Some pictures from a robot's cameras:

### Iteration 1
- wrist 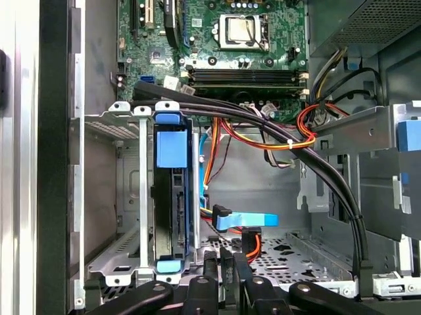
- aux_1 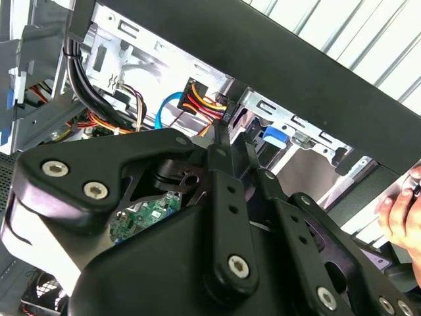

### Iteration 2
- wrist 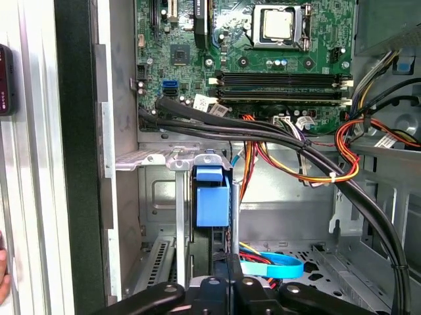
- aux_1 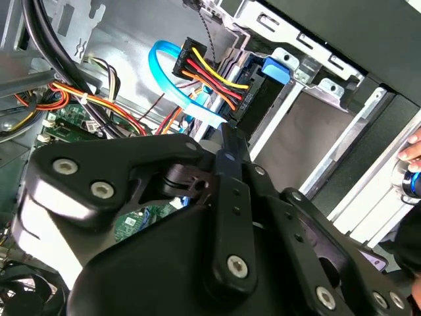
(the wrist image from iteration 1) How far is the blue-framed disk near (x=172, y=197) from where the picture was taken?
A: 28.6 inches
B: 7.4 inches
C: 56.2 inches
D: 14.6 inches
B: 7.4 inches
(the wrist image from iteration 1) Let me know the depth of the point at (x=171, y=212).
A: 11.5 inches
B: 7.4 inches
B: 7.4 inches
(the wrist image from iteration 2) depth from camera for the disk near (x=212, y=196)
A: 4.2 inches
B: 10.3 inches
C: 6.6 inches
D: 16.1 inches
C: 6.6 inches
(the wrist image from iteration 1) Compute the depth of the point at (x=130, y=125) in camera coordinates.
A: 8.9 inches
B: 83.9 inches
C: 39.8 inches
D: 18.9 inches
A: 8.9 inches
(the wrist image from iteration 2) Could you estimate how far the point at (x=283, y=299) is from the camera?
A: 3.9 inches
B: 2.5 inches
A: 3.9 inches
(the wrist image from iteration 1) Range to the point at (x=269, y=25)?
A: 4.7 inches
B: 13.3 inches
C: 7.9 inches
B: 13.3 inches
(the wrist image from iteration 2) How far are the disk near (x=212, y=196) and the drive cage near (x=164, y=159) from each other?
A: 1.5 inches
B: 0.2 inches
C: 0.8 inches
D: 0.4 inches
A: 1.5 inches
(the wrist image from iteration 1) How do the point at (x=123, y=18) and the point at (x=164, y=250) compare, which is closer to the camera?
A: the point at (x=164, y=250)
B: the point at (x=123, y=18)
A: the point at (x=164, y=250)
